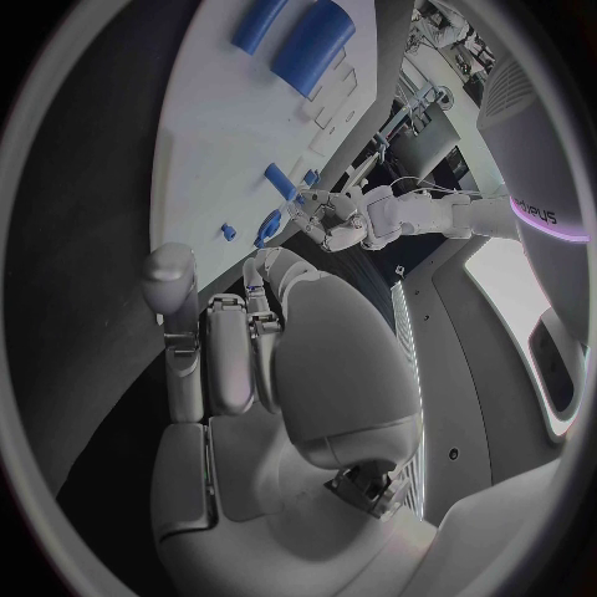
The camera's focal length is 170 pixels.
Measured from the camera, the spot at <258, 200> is 0.208 m away.
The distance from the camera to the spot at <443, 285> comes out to 1.904 m.
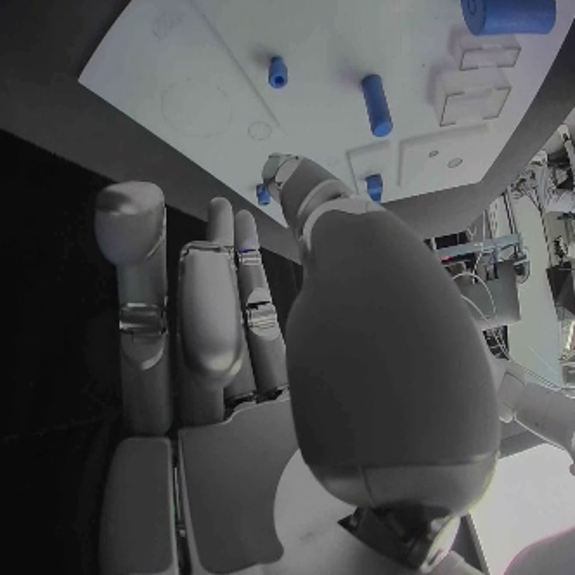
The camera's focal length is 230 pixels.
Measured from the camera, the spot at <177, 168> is 0.243 m away.
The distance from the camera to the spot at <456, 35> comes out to 0.100 m.
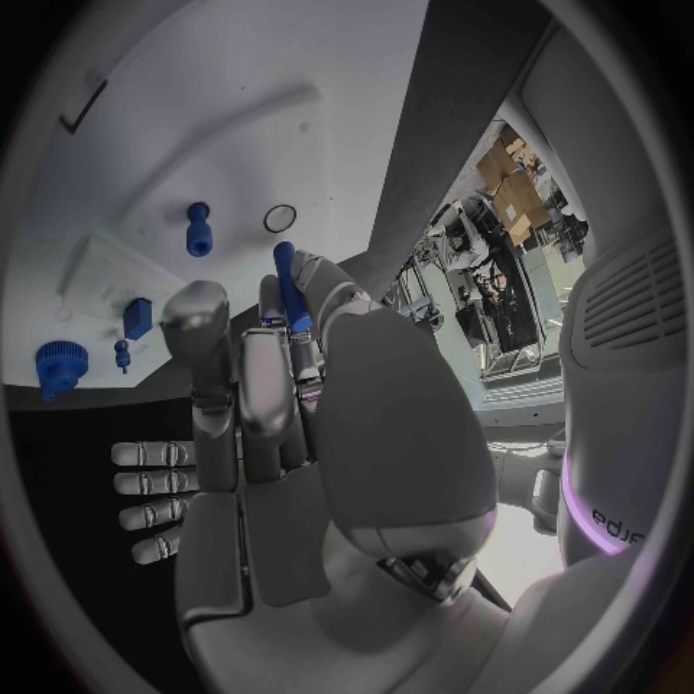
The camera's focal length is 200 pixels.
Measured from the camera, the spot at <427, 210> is 0.198 m away.
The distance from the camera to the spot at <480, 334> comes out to 2.440 m.
